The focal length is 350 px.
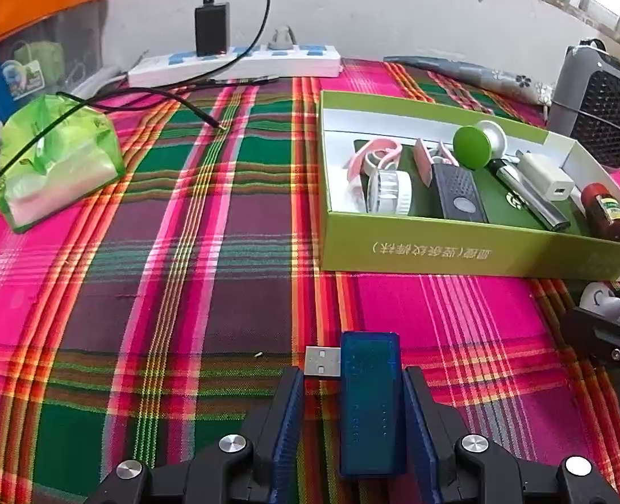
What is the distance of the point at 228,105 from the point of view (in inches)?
11.97

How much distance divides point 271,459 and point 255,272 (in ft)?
0.331

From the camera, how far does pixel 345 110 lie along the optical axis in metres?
0.246

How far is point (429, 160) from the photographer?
0.673ft

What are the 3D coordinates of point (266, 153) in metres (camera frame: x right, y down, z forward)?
(-0.031, -0.068, 0.235)

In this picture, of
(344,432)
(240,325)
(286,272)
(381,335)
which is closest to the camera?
(344,432)

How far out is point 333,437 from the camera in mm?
110

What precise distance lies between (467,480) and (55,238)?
0.768ft

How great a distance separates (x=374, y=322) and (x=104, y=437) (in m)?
0.121

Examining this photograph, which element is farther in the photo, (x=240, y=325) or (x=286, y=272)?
(x=286, y=272)

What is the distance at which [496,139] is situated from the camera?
9.02 inches

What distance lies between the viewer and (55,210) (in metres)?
0.187

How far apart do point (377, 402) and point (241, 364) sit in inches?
2.15

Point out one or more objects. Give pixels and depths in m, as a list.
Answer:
- blue USB tester [370, 404]: 0.104 m
- power strip [242, 67]: 0.355 m
- green tissue pack [58, 165]: 0.169 m

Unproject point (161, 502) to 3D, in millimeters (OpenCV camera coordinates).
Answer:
(-36, 55, 59)

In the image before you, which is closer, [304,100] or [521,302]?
[521,302]

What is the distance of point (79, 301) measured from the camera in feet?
0.477

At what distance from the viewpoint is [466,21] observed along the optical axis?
19.81 inches
